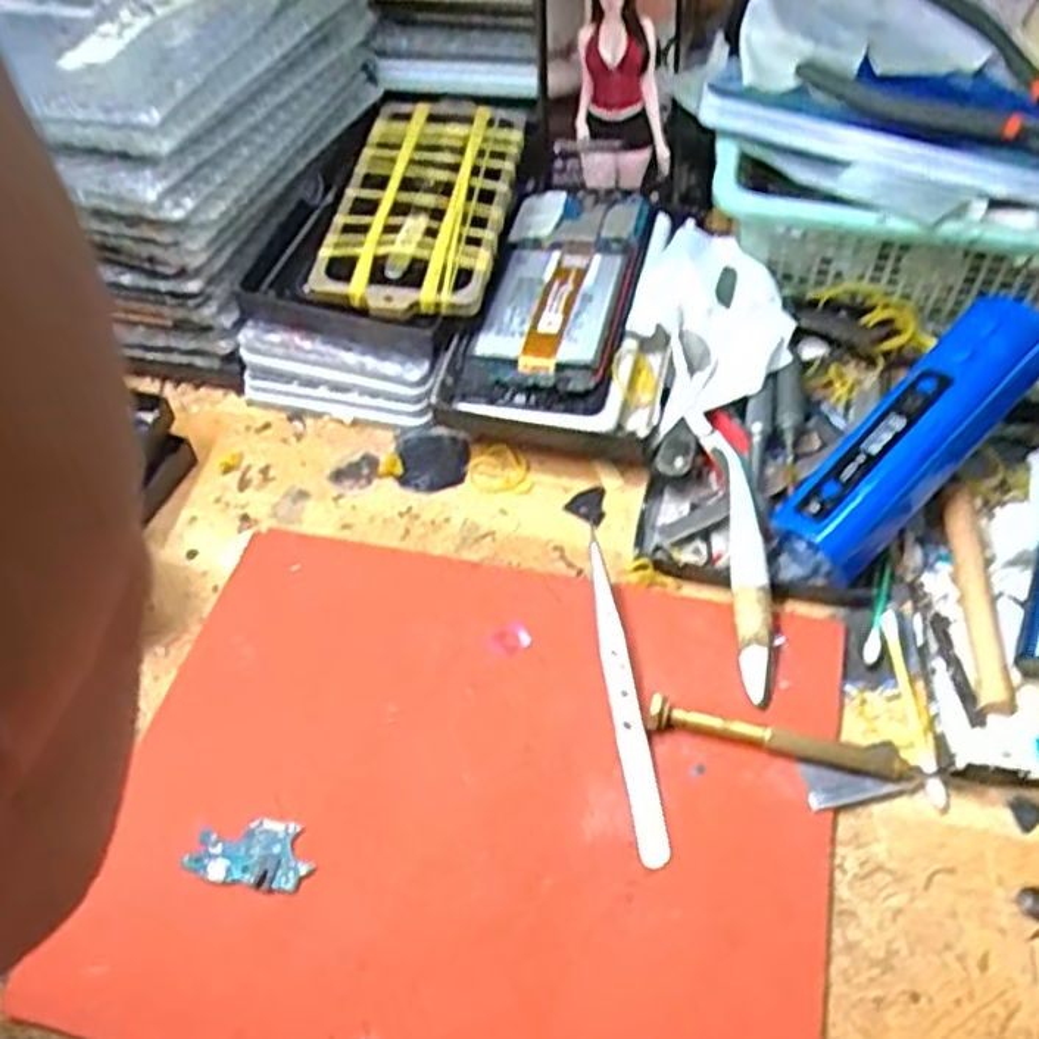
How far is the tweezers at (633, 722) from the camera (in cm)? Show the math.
Opposite edges: (589, 537), (659, 869)
Real size across the view ≈ 12.7 cm
Apparent size = √((659 − 589)² + (869 − 537)²) = 339 px
Focal length ≈ 950 px
Depth = focal length × real size ÷ apparent size = 950 × 12.7 ÷ 339 = 35.6 cm
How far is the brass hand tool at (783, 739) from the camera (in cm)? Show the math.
Opposite edges: (647, 713), (917, 769)
Real size across the view ≈ 9.8 cm
Apparent size = √((917 − 647)² + (769 − 713)²) = 276 px
Depth = focal length × real size ÷ apparent size = 950 × 9.8 ÷ 276 = 33.7 cm
